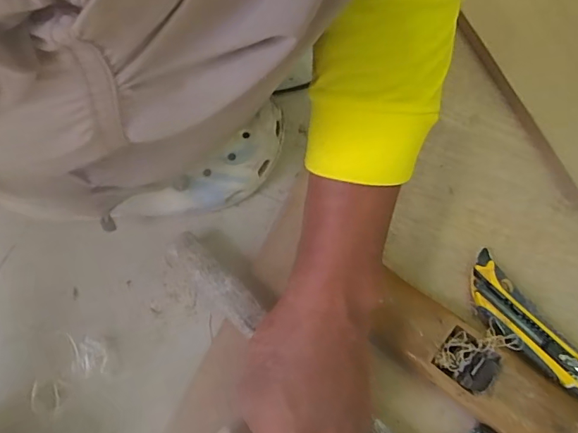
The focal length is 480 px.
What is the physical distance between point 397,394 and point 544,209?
232 millimetres

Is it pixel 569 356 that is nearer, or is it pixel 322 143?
pixel 322 143

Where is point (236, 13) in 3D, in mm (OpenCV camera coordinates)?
(-13, -52, 127)

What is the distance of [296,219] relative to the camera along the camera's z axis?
1.479 feet

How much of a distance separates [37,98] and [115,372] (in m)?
0.310

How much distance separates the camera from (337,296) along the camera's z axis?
0.279 meters

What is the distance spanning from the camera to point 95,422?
38.9 centimetres

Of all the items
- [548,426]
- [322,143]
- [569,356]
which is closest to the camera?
[322,143]

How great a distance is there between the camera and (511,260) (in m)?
0.440

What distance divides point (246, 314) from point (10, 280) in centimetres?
22.2

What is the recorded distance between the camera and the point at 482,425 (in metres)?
0.363

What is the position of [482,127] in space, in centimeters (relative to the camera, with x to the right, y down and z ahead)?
(20.5, -9.4, 50.0)

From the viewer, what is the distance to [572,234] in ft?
1.457

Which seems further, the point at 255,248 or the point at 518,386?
the point at 255,248

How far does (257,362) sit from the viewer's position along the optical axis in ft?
0.952

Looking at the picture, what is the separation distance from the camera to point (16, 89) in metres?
0.149

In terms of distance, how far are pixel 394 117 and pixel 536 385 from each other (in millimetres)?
261

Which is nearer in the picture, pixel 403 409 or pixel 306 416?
pixel 306 416

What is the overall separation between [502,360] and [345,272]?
0.615ft

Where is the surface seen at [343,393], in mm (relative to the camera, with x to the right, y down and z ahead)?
(34, 109, 286)

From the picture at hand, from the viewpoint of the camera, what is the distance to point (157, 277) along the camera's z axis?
1.458ft

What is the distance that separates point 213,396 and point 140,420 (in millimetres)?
62

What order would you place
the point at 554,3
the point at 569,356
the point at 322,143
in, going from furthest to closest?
the point at 554,3, the point at 569,356, the point at 322,143
